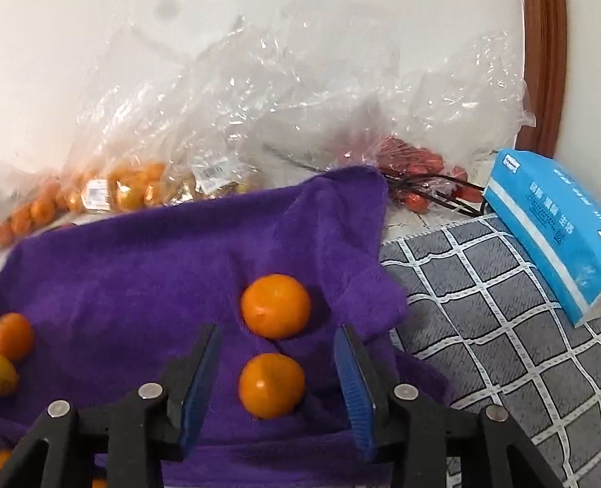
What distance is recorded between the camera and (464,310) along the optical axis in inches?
7.59

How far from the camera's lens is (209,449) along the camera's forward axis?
10.6cm

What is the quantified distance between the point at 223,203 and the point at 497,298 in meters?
0.231

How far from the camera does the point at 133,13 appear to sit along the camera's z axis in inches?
11.03

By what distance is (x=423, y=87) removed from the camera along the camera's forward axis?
346mm

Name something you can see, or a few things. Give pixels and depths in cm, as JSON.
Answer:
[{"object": "tangerine", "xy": [271, 385], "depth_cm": 13.6}]

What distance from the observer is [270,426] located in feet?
0.463

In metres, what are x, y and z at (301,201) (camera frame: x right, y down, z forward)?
(0.001, -0.034, 0.252)

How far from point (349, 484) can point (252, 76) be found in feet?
1.024

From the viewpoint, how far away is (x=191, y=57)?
30.9 centimetres

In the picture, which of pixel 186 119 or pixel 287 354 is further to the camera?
pixel 186 119

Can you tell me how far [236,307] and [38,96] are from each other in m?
0.452

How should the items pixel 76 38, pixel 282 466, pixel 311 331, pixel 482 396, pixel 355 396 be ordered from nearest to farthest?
pixel 355 396 < pixel 282 466 < pixel 482 396 < pixel 311 331 < pixel 76 38

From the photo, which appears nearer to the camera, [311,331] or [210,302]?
[311,331]

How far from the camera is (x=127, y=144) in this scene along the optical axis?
0.323 metres

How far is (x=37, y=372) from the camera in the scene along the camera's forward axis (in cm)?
15.9

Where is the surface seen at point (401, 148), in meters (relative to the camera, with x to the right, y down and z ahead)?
(0.110, -0.102, 0.318)

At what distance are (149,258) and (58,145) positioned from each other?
31.1 cm
